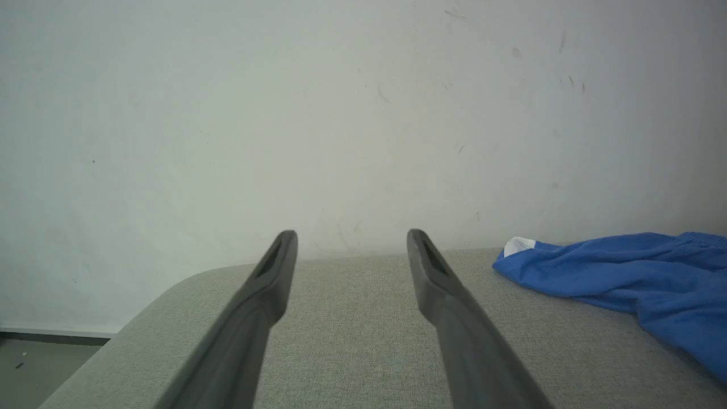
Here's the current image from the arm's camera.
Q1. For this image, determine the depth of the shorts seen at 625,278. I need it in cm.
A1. 25.8

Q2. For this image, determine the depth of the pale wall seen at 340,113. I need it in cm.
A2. 43.5

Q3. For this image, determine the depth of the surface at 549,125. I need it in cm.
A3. 41.3

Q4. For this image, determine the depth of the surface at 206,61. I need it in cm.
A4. 42.8

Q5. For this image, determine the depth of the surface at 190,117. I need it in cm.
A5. 46.7

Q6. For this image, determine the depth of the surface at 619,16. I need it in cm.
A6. 35.1

